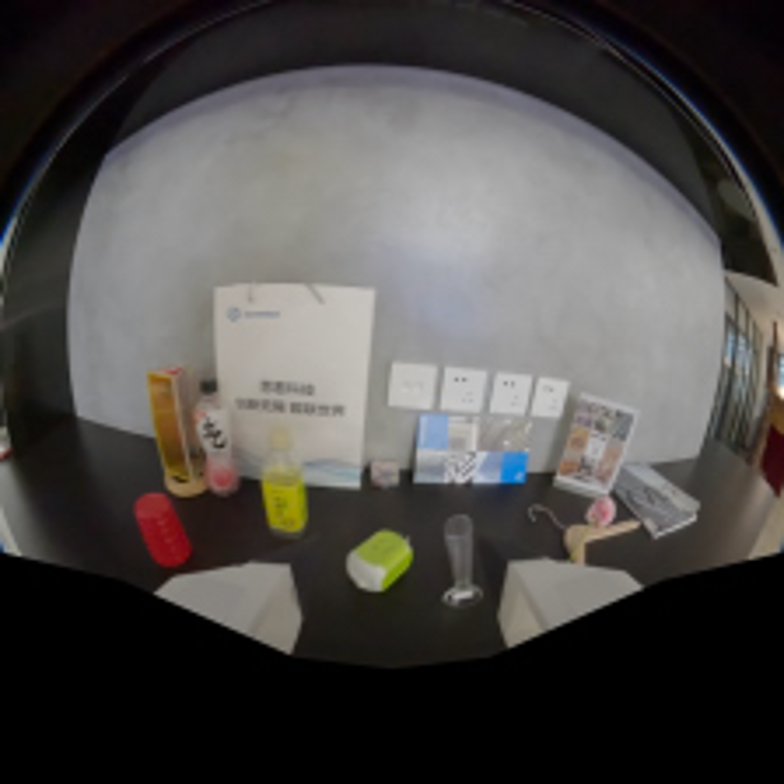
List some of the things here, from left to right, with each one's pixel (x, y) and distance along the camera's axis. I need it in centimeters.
1. red plastic cup: [162, 533]; 27.3 cm
2. yellow box: [180, 453]; 43.7 cm
3. clear bottle: [211, 421]; 41.5 cm
4. pink ball: [222, 477]; 45.1 cm
5. white paper bag: [257, 600]; 7.0 cm
6. clear bottle: [285, 488]; 36.9 cm
7. white paper bag: [295, 355]; 45.8 cm
8. green and white box: [383, 558]; 32.9 cm
9. clear glass cylinder: [463, 593]; 30.3 cm
10. white paper bag: [537, 596]; 6.8 cm
11. wooden clothes hanger: [575, 537]; 41.5 cm
12. pink ball: [603, 512]; 42.9 cm

